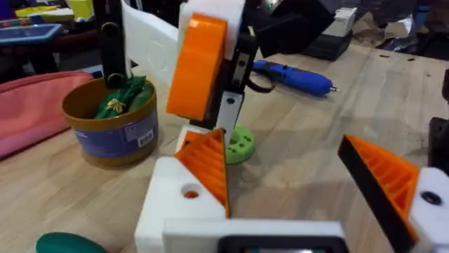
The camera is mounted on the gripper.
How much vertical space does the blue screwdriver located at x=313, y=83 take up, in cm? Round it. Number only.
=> 4
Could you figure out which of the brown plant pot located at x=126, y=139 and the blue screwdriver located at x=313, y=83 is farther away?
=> blue screwdriver
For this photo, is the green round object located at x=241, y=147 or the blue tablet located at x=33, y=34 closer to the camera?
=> green round object
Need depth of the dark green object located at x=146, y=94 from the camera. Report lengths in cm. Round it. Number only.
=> 39
